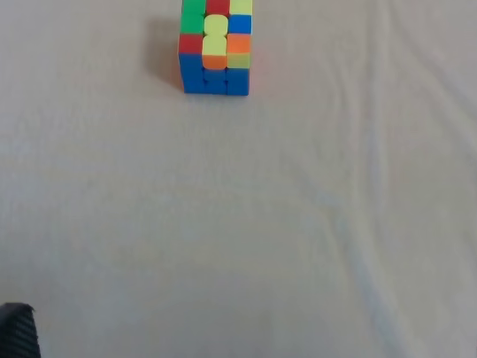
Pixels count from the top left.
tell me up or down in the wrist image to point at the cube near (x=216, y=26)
up

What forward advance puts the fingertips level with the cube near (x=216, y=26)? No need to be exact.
14 inches

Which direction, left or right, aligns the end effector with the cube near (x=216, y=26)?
left

